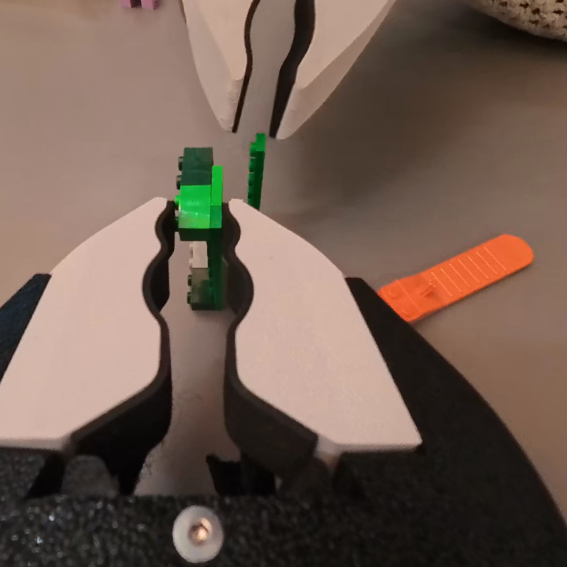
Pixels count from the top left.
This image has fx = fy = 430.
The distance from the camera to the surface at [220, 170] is 5.3 in.
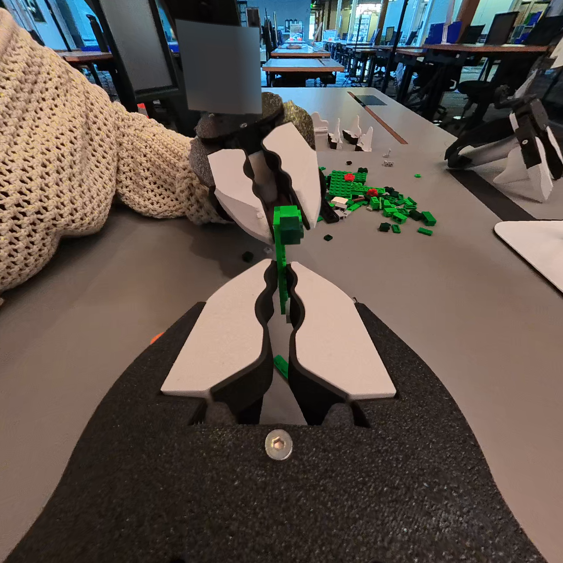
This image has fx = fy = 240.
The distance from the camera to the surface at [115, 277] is 9.7 in.
